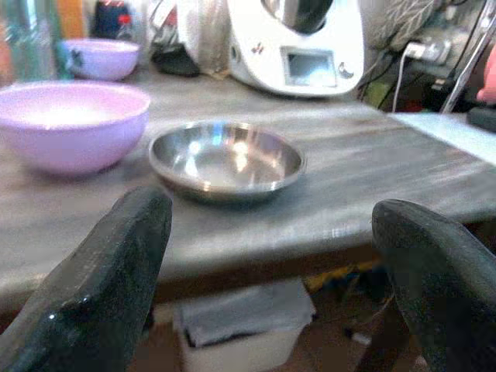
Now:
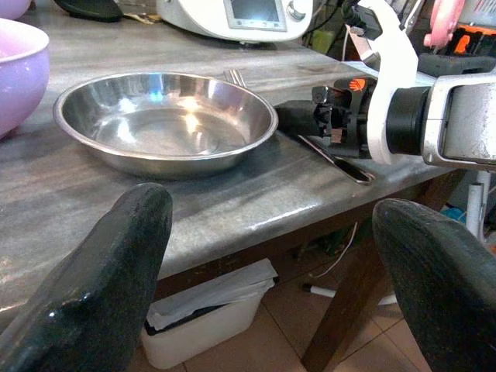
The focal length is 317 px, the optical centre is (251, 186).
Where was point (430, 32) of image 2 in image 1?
[483, 87]
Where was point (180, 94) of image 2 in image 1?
[235, 141]
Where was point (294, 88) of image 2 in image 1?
[335, 137]
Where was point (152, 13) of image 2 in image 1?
[223, 69]
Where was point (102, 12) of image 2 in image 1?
[185, 69]
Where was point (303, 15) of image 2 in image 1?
[351, 74]
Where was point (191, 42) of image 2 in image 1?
[253, 94]
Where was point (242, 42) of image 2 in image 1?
[295, 96]
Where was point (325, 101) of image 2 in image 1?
moved
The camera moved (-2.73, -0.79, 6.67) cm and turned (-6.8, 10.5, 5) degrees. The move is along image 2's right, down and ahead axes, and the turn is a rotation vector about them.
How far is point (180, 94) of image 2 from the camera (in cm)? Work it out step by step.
In image 1: (235, 141)
Lens distortion: small
Corrected for the turn = (235, 141) rotated by (6.8, -10.5, -5) degrees = (169, 104)
Shift in x = 169 - 180 = -11 px
Pixels from centre = 169 - 251 = -82 px
Depth = (focal length * move right - pixels from centre * move ahead) / shift = (317 * (-2.73) - (-82) * 6.67) / (-11) = (-865.41 - (-546.94)) / (-11) = -318.47 / (-11) = 29.0 cm
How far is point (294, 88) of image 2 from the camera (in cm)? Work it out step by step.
In image 1: (335, 137)
Lens distortion: small
Corrected for the turn = (335, 137) rotated by (6.8, -10.5, -5) degrees = (270, 95)
Shift in x = 270 - 294 = -24 px
Pixels from centre = 270 - 251 = 19 px
Depth = (focal length * move right - pixels from centre * move ahead) / shift = (317 * (-2.73) - 19 * 6.67) / (-24) = (-865.41 - 126.73) / (-24) = -992.14 / (-24) = 41.3 cm
